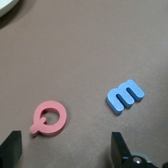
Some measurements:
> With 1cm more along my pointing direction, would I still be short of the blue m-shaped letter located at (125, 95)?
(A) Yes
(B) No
A
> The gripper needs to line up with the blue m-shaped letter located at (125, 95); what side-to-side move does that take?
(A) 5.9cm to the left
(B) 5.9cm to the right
B
